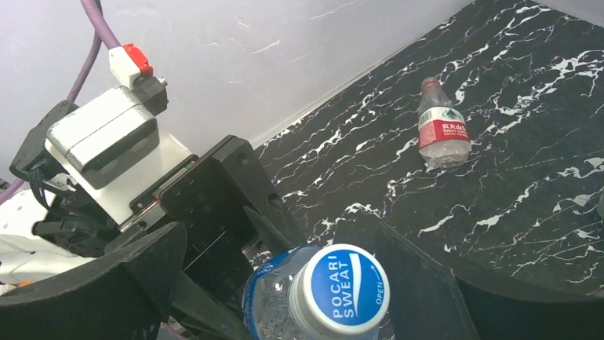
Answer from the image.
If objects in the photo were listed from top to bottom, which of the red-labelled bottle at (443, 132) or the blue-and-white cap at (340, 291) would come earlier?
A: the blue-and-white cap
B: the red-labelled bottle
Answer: B
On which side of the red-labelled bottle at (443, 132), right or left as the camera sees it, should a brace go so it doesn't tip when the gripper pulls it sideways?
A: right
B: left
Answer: B
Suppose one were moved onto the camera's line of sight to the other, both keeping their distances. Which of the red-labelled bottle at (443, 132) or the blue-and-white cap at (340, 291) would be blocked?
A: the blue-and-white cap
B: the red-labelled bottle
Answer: B
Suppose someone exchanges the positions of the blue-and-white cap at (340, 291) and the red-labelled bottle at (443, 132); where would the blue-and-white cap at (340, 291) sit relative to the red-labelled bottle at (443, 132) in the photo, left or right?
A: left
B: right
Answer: B
